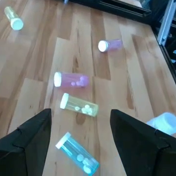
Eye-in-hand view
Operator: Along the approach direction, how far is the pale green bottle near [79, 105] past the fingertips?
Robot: Roughly 0.146m.
